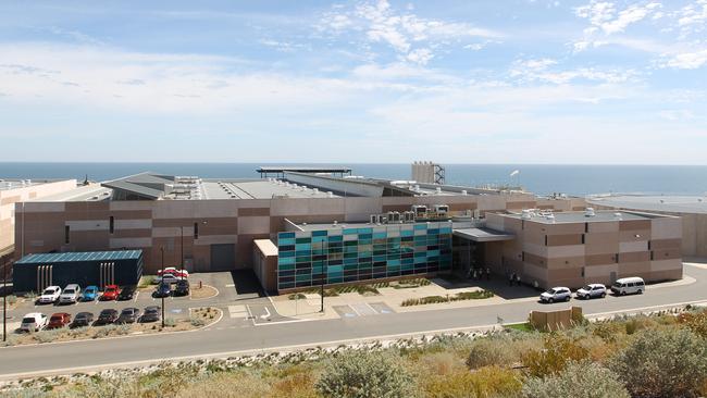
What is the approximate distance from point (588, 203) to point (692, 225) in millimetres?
12016

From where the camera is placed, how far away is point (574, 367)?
49.5ft

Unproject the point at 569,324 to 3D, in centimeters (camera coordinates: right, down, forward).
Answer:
(1302, 758, 3281)

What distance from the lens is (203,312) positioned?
123ft

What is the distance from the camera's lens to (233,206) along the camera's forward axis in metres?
51.9

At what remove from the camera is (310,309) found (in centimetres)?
3903

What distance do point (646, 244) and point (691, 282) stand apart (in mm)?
5317

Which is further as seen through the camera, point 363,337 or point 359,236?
point 359,236

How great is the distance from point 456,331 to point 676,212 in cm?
4455

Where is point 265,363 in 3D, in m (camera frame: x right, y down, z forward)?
(-4.38, 8.24, 27.22)

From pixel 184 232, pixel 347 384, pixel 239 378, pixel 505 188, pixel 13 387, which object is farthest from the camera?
pixel 505 188

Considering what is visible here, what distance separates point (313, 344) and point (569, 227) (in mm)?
24532

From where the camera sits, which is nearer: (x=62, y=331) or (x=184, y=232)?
(x=62, y=331)

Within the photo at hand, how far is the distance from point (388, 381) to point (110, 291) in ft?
106

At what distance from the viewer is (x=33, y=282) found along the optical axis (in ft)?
140

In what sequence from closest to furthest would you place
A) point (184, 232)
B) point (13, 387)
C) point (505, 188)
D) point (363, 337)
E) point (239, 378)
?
point (239, 378) → point (13, 387) → point (363, 337) → point (184, 232) → point (505, 188)

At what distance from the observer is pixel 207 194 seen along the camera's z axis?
2475 inches

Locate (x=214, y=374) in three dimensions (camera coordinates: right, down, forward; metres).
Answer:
(-6.05, 7.66, 23.72)

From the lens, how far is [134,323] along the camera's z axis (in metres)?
35.1

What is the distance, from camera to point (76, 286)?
41719 mm

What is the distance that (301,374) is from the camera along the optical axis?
21.8 meters

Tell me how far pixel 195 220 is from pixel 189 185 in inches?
756

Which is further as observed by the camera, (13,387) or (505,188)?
(505,188)
